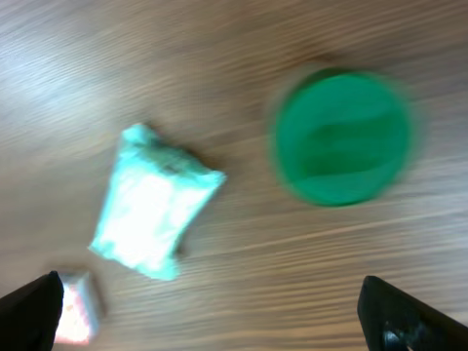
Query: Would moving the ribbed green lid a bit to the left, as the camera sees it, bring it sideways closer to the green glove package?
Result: yes
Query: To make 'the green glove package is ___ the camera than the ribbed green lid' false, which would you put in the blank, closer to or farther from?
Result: closer to
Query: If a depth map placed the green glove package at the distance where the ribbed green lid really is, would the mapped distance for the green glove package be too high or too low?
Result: too low
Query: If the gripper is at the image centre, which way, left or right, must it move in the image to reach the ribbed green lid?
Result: right
